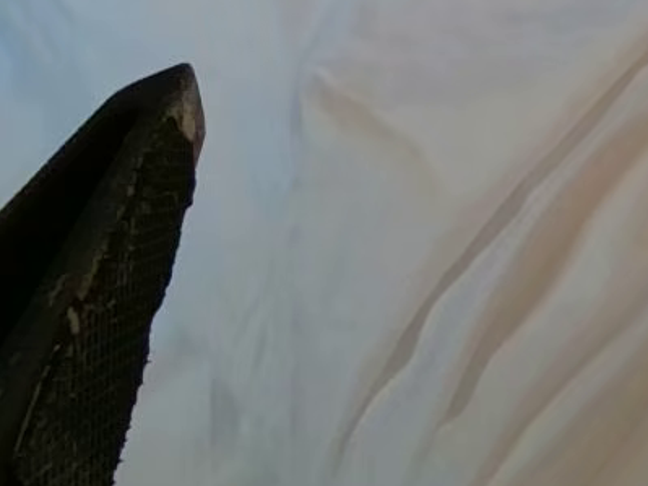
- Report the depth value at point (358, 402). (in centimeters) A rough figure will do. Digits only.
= 29
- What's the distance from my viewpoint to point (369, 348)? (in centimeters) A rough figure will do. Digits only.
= 29
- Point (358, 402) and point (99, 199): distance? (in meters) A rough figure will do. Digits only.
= 0.19
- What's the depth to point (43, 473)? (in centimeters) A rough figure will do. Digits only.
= 9
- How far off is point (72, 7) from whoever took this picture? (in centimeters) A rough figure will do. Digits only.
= 44
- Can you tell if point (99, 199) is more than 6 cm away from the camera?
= yep
